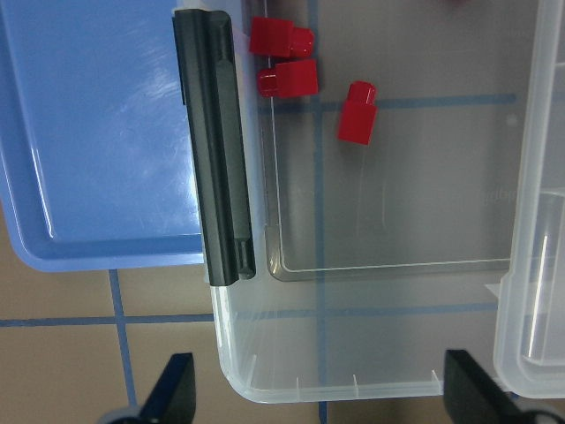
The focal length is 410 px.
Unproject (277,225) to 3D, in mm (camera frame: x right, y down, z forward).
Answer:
(-10, 16, 454)

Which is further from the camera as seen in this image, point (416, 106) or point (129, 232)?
point (129, 232)

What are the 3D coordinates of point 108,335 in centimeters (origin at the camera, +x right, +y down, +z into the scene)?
(-21.8, 15.2, 50.0)

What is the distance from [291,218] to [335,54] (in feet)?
0.577

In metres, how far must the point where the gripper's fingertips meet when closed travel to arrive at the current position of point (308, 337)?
0.342

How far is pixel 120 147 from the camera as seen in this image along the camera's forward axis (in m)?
0.438

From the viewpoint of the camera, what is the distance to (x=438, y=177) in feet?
1.437

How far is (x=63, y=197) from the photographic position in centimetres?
45.2

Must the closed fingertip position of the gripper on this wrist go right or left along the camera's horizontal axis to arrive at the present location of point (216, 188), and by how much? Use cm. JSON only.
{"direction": "left", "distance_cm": 5.9}

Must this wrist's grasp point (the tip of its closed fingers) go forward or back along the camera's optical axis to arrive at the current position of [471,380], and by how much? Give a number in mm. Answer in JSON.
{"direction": "back", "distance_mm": 38}

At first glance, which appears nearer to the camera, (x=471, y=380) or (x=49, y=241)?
(x=471, y=380)

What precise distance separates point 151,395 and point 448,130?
0.395m

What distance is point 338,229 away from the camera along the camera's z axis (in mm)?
454

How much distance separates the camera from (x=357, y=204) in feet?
1.465

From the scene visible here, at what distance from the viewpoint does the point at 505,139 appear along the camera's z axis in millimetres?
427

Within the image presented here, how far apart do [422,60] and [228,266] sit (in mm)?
284

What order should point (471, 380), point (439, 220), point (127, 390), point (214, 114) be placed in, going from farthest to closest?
point (127, 390) > point (439, 220) > point (214, 114) > point (471, 380)

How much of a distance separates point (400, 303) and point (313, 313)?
102 mm

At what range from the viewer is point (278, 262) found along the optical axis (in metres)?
0.466

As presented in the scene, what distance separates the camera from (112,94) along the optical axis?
1.389ft

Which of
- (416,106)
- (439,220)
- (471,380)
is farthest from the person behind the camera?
(439,220)

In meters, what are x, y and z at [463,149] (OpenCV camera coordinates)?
(0.187, -0.065, 0.430)

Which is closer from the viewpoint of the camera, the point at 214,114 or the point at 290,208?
the point at 214,114

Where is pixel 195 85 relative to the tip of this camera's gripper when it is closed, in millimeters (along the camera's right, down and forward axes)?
(-70, -139, 99)

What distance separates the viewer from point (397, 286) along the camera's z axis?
472 mm

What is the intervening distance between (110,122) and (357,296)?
33.3 centimetres

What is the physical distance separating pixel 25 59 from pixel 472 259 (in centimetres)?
52.3
